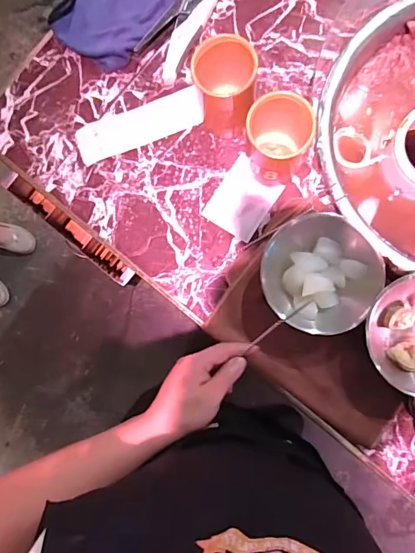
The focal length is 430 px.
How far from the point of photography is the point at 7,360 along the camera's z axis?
4.676 ft

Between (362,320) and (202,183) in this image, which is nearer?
(362,320)

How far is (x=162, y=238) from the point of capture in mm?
615

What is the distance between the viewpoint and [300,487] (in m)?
0.417

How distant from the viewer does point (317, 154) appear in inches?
23.70

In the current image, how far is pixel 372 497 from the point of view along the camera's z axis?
129.9cm

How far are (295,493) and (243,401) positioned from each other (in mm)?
1016

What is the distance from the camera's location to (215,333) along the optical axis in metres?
0.593

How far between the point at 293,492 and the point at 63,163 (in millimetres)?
533

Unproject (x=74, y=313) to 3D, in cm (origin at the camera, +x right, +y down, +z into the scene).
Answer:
(-43.9, 12.1, 140.7)

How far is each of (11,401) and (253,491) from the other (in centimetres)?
122.2

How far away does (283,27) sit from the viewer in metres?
0.631

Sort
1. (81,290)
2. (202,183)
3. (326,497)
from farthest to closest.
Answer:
(81,290) → (202,183) → (326,497)

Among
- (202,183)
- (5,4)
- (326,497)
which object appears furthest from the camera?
(5,4)

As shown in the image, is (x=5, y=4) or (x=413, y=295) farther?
(x=5, y=4)

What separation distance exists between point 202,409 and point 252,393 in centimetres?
98.2

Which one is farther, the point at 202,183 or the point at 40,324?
the point at 40,324

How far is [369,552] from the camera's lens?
371mm

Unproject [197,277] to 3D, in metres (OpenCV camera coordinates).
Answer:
(-0.014, 0.001, 0.604)

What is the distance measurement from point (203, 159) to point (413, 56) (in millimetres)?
355

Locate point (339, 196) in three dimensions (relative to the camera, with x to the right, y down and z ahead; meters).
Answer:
(0.183, -0.111, 0.590)

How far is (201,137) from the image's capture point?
62.4 centimetres
